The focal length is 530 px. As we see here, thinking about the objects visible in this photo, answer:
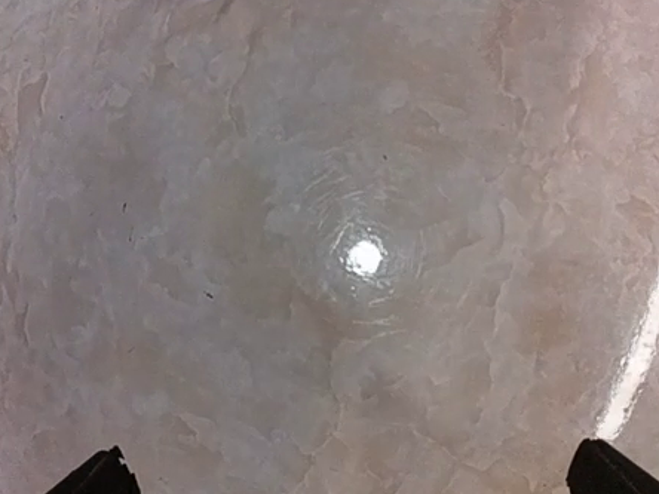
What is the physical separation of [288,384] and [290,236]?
7.4 cm

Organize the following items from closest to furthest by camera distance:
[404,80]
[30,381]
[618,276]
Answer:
[618,276] → [404,80] → [30,381]

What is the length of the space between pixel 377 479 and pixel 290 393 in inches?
2.42

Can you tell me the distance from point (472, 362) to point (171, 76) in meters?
0.224

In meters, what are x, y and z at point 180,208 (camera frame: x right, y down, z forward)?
(-0.080, -0.020, 0.274)

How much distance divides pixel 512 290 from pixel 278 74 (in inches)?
6.34

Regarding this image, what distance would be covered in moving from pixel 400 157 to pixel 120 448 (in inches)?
8.90

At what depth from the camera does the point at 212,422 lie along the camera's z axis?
0.263 m

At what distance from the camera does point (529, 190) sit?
0.233m

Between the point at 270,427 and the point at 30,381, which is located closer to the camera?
the point at 270,427

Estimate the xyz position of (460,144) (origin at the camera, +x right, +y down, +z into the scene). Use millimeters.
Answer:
(63, -49, 242)

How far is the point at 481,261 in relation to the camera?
237mm

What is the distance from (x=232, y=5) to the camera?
0.276m

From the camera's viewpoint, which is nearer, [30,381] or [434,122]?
[434,122]

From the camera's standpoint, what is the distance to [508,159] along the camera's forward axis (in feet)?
0.776

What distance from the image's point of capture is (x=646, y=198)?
22.0 centimetres

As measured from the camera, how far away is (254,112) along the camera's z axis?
0.268 m

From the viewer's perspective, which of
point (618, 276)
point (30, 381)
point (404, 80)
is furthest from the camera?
point (30, 381)

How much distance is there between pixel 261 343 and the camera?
26.0 cm

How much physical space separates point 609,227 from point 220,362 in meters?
0.204

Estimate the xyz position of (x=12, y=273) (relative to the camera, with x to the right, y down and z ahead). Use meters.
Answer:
(-0.208, 0.020, 0.302)

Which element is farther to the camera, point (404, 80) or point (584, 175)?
point (404, 80)

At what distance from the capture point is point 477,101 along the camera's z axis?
24.1 centimetres
